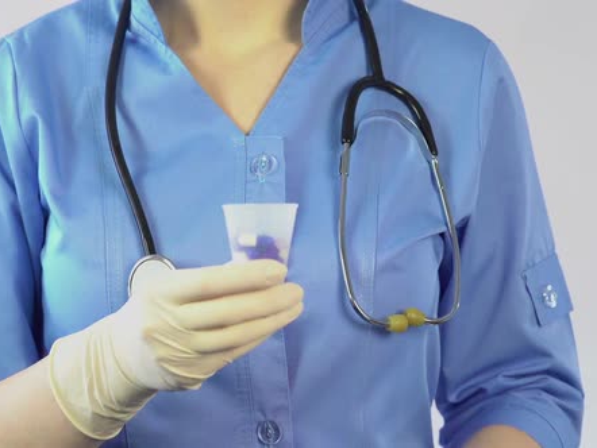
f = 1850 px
- Width across the plastic medicine cup, please.
- Approximately 38 millimeters
- Please determine how far apart the white latex glove at 169,339 and the plastic medicine cup at 260,231 are.
- Approximately 85 millimeters
